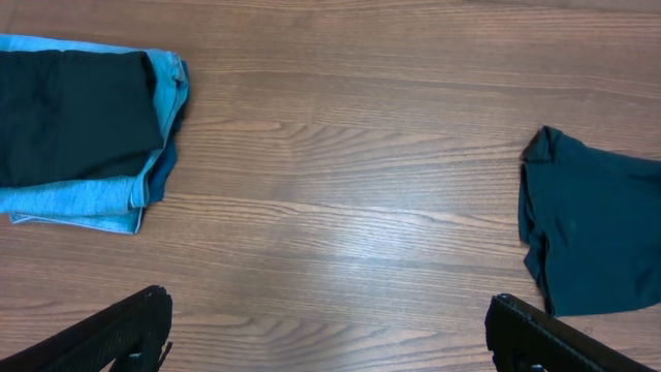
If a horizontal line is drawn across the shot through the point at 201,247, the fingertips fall below it.
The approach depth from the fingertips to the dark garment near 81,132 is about 12 in.
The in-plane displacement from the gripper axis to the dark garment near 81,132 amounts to 12 in left and 2 in down.
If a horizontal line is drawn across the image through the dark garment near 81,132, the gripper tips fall below it.
